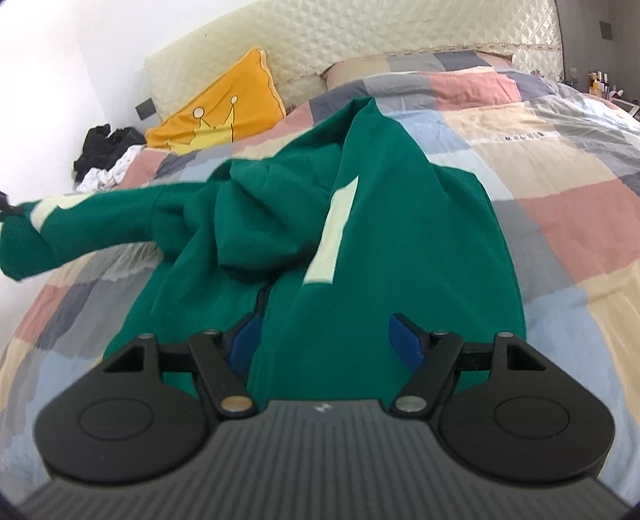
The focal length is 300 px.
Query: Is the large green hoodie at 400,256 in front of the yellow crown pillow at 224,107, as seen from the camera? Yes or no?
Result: yes
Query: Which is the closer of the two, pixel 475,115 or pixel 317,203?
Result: pixel 317,203
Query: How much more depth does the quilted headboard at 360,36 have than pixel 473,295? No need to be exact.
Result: 66cm
